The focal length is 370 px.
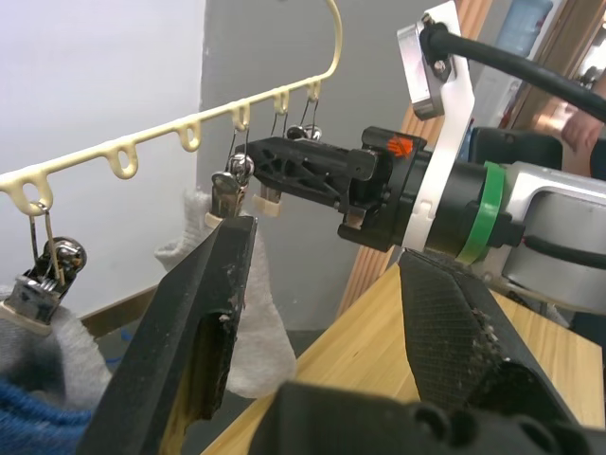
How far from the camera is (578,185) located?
0.500ft

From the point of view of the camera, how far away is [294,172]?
6.96 inches

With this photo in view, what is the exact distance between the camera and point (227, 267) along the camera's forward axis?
7.3cm

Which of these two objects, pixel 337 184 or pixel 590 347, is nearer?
pixel 337 184

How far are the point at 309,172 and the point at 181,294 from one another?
11.6cm

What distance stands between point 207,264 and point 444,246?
0.129 metres

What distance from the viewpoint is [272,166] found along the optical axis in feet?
0.590

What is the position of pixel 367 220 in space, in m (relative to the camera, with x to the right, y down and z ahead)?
(0.031, -0.003, 0.177)

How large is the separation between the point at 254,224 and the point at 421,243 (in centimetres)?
10.5

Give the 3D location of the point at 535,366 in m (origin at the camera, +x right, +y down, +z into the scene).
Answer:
(0.039, 0.023, 0.061)

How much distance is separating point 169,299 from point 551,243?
157mm

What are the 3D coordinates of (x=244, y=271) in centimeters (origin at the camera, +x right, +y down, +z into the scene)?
(-1.2, 0.9, 7.4)

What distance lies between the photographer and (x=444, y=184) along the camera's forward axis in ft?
0.537

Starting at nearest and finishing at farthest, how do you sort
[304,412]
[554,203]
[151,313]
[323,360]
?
[304,412], [151,313], [554,203], [323,360]

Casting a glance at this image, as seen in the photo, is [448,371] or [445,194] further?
[445,194]

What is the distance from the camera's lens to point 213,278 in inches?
2.75

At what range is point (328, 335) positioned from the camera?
1.428 ft

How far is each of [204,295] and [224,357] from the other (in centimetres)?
1.2

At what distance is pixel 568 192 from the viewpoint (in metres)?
0.152

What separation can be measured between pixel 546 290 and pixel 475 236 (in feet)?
0.127

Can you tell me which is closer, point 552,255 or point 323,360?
point 552,255

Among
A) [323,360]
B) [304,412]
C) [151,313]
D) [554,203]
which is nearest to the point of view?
[304,412]

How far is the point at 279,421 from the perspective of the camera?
4.2 centimetres
